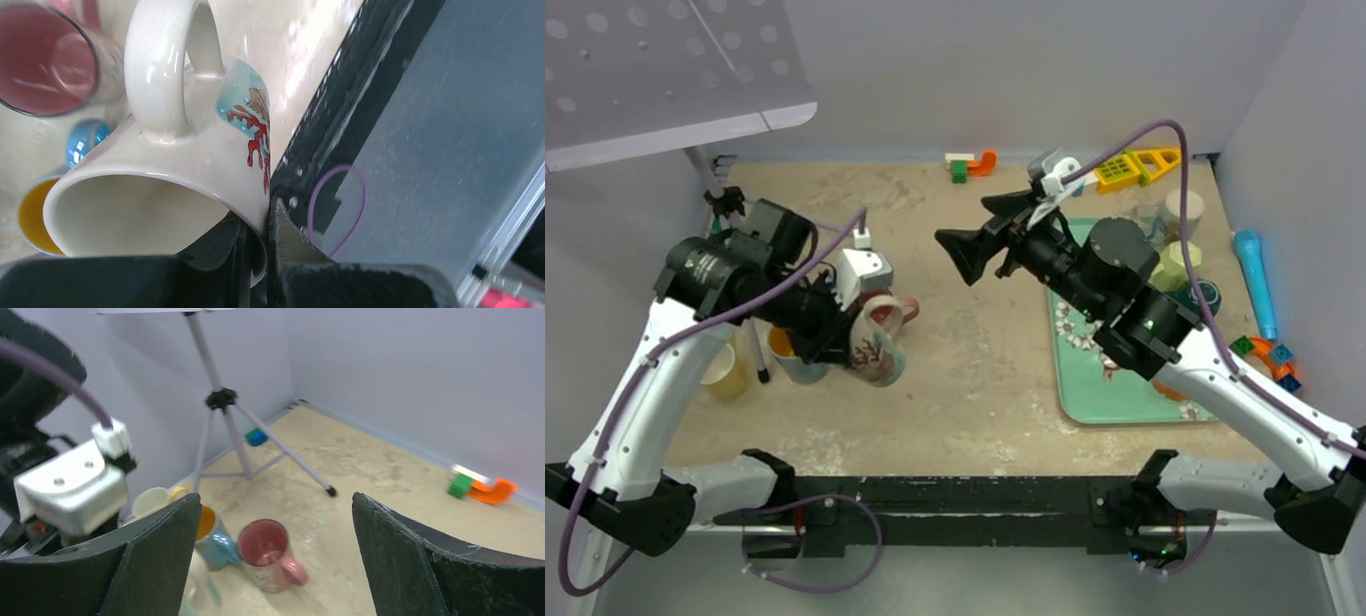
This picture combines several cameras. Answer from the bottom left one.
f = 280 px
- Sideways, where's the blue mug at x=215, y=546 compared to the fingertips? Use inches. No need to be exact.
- 4 in to the left
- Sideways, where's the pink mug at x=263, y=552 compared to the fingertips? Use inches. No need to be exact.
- 1 in to the left
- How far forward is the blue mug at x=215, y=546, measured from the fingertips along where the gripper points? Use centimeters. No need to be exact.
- 16 cm
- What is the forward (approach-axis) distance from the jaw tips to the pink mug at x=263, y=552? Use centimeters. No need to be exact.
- 17 cm
